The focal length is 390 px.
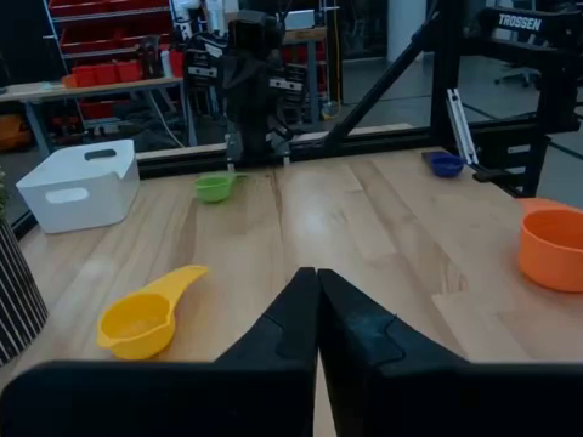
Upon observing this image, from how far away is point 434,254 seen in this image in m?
0.451

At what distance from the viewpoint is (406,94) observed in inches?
180.73

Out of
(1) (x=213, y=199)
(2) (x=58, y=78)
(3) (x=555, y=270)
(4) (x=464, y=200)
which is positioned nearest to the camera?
(3) (x=555, y=270)

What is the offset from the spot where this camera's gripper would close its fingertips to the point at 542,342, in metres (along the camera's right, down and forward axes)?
(0.199, 0.083, 0.214)

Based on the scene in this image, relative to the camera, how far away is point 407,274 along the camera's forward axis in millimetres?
421

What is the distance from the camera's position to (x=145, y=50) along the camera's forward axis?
2.589 metres

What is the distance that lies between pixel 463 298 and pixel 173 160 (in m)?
0.612

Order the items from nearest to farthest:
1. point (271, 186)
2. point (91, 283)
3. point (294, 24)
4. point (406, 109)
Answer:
point (91, 283) < point (271, 186) < point (294, 24) < point (406, 109)

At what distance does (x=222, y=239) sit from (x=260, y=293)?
0.432ft

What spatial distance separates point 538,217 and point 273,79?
382 mm

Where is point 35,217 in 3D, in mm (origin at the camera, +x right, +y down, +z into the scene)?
(-407, -1, 616)

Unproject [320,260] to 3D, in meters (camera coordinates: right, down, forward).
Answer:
(0.033, 0.049, 0.462)

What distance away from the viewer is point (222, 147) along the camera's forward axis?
0.890 metres

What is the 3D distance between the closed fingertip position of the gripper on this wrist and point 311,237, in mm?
400

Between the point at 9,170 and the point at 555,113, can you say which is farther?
the point at 9,170

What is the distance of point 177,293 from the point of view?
37.5 centimetres

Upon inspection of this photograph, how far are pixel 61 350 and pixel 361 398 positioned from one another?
1.267 feet

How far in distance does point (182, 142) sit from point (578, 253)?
317.5 cm

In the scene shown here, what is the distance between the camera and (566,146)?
9.611 feet

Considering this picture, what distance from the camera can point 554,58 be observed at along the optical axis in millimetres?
732

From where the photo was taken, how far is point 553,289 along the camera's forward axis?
0.379 meters

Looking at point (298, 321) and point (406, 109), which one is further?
point (406, 109)

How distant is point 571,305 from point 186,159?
674 mm

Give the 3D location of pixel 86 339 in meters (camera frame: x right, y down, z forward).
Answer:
(-0.199, 0.117, 0.376)

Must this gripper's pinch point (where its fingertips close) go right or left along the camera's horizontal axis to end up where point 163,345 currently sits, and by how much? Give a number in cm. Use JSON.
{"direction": "left", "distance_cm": 12.2}

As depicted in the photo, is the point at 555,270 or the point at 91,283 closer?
the point at 555,270

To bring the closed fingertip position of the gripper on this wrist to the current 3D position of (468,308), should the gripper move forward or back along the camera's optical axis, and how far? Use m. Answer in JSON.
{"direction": "forward", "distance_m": 0.258}
